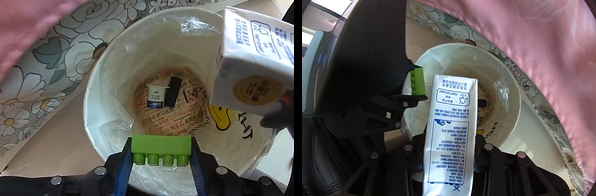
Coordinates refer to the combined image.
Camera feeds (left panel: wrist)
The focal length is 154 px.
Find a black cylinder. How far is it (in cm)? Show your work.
Pixel: (173, 94)
Endpoints: (168, 106), (177, 77)
Apparent size = √((177 − 168)² + (106 − 77)²) = 30 px
True size ≈ 8.8 cm
Distance = focal length × true size ÷ apparent size = 154 × 8.8 ÷ 30 = 45.2 cm
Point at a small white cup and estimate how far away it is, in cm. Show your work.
Pixel: (156, 96)
Endpoints: (154, 108), (157, 86)
Apparent size = √((157 − 154)² + (108 − 86)²) = 22 px
True size ≈ 5.9 cm
Distance = focal length × true size ÷ apparent size = 154 × 5.9 ÷ 22 = 41.3 cm
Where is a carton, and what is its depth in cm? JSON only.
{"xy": [273, 62], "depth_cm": 4.4}
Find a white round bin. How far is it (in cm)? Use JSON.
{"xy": [101, 77], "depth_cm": 17.6}
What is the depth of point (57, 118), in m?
0.50
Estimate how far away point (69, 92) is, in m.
0.17
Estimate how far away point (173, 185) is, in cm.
17.7
